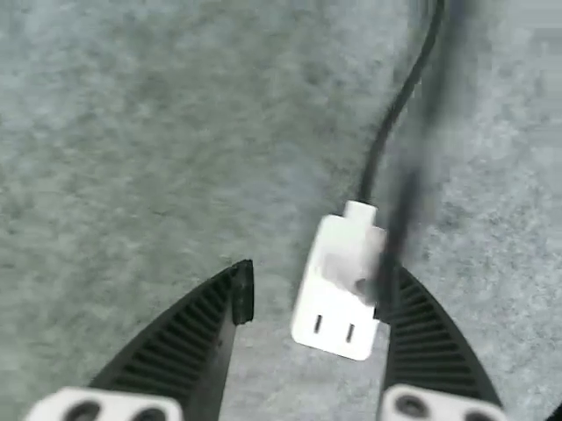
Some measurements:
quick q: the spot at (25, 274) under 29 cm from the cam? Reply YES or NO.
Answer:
YES
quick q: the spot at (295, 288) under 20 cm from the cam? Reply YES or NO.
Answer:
YES
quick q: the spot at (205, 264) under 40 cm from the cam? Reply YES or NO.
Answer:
YES
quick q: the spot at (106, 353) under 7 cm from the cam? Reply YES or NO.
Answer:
NO
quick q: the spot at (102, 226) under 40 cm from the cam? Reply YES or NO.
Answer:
YES
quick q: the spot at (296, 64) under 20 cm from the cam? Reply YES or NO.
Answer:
YES
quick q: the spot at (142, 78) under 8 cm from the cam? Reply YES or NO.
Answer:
NO
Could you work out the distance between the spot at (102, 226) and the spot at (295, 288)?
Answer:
8.1 cm
